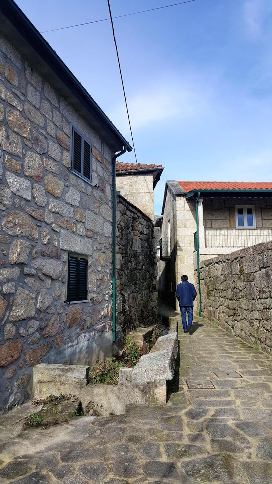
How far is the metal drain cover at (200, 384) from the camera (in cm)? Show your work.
Edge pixels: (186, 385), (214, 385)
True size: about 33.2 cm
Size in pixels = 214 - 186 = 28 px
Focal length: about 330 px
Depth = focal length * true size / size in pixels = 330 * 33.2 / 28 = 391.3 cm
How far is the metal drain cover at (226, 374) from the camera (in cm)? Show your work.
Edge pixels: (213, 371), (242, 377)
True size: about 40.5 cm
Size in pixels = sqrt((242 - 213)^2 + (377 - 371)^2) = 30 px
Depth = focal length * true size / size in pixels = 330 * 40.5 / 30 = 445.5 cm
